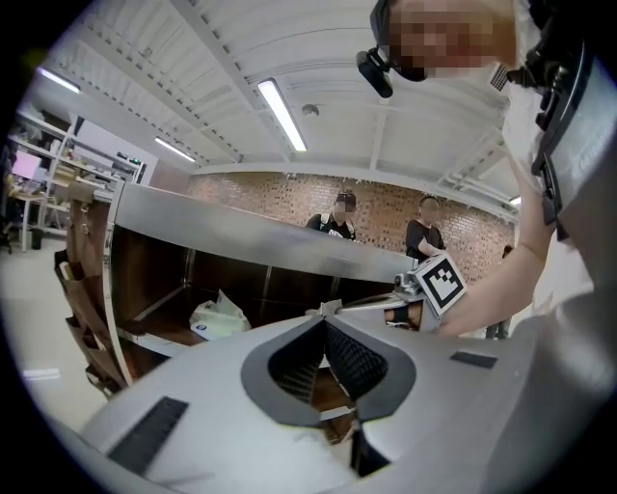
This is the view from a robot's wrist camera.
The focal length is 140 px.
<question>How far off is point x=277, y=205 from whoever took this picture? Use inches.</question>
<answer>About 98.8 inches</answer>
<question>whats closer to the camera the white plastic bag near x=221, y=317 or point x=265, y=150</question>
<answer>The white plastic bag near x=221, y=317</answer>
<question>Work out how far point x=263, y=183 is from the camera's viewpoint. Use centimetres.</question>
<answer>About 261.0 centimetres</answer>
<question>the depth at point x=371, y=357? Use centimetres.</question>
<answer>About 6.0 centimetres</answer>
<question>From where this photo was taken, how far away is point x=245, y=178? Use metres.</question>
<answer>About 2.712 metres</answer>
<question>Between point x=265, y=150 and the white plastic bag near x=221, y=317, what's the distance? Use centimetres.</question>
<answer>About 310.4 centimetres</answer>
